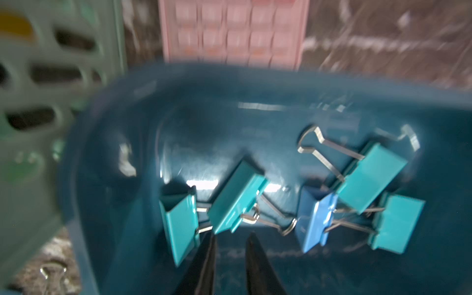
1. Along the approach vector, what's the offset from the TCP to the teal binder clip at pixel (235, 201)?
Approximately 3.3 cm.
